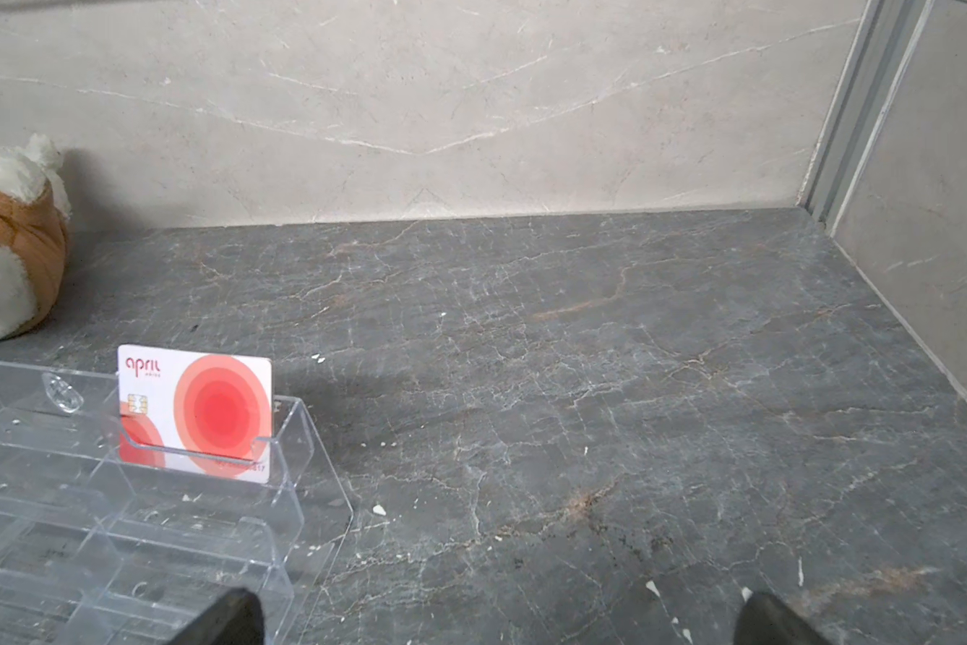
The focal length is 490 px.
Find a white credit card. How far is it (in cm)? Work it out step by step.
Pixel: (191, 398)
Edge pixels: (188, 470), (199, 353)
Size in pixels = √((199 - 188)² + (470 - 353)²) = 118 px
True size ≈ 5.6 cm
Distance from the camera = focal length · true size / size in pixels = 490 · 5.6 / 118 = 23.3 cm
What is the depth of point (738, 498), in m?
0.29
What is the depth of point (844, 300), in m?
0.41
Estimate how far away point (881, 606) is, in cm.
24.3
